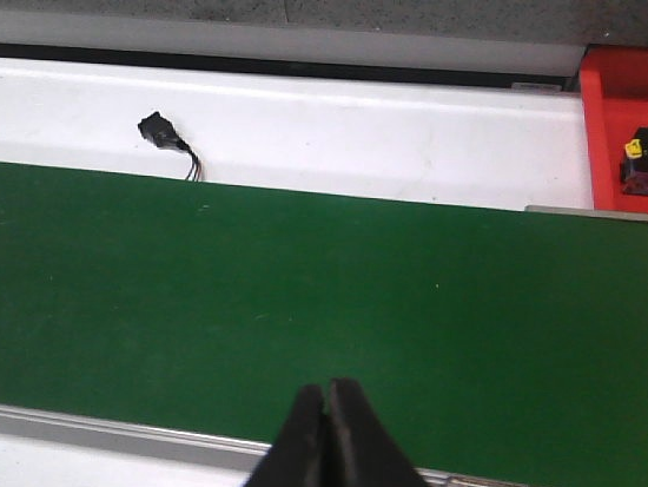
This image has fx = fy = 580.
For the fingertips to meet the red tray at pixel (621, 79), what sideways, vertical and forward/back shift is required? Right 8.8 inches, up 2.0 inches, forward 14.1 inches.
